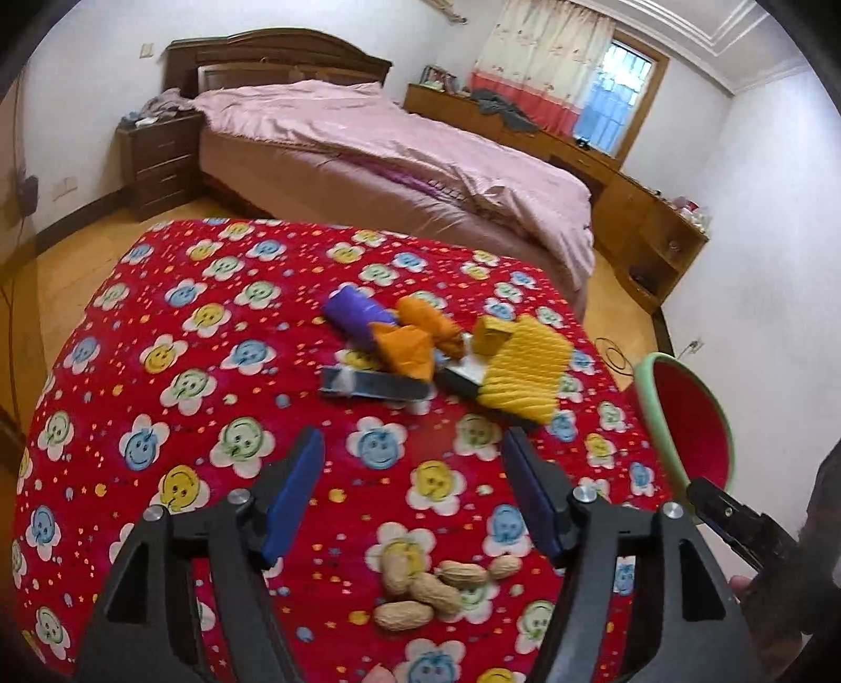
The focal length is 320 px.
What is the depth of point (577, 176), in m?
2.471
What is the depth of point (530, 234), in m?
0.796
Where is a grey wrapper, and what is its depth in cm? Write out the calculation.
Pixel: (368, 387)
Edge pixels: (321, 376), (431, 396)
Apparent size = sqrt((431 - 321)**2 + (396 - 376)**2) = 112 px
Physical size ~ 7.5 cm
Depth = focal length * physical size / apparent size = 320 * 7.5 / 112 = 21.4 cm
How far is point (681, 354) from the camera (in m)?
1.402
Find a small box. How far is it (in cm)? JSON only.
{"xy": [462, 375], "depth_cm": 23.6}
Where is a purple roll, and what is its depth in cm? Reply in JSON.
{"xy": [352, 314], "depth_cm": 25.0}
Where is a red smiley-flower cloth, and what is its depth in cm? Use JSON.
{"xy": [173, 399], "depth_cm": 17.0}
